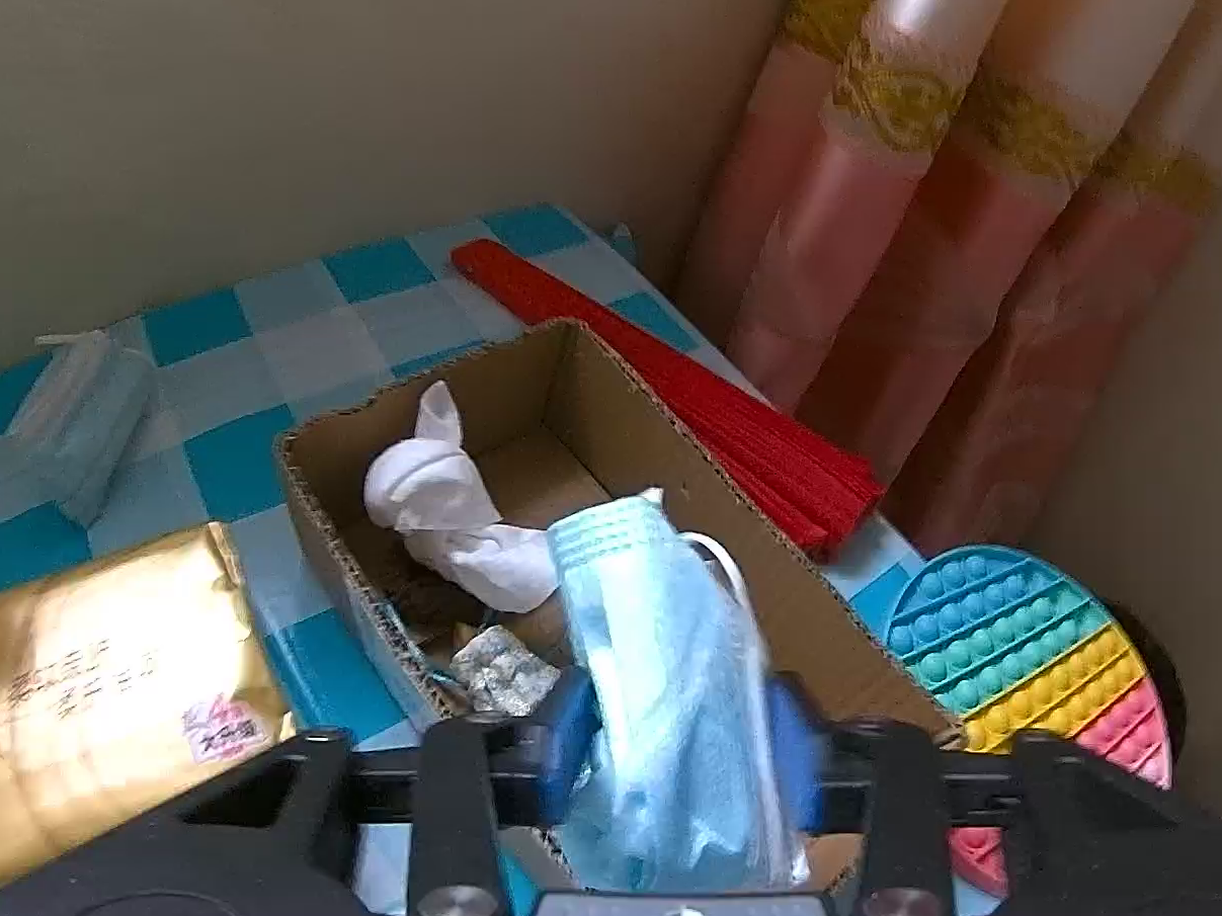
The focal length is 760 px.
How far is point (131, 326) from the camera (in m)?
0.310
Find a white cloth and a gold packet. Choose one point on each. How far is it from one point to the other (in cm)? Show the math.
White cloth: at (424, 484), depth ≈ 23.4 cm
Gold packet: at (76, 698), depth ≈ 15.8 cm
Gap across the image ≈ 10.9 cm
Depth gap = 23.4 − 15.8 = 7.6 cm
Straight-line distance = √(gap across the image² + depth gap²) = √(10.9² + 7.6²) = 13.3 cm
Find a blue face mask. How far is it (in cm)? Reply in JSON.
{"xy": [677, 804], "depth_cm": 11.1}
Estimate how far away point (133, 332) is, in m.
0.308
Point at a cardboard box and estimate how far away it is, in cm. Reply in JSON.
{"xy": [565, 429], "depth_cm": 33.1}
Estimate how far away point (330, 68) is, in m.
0.296
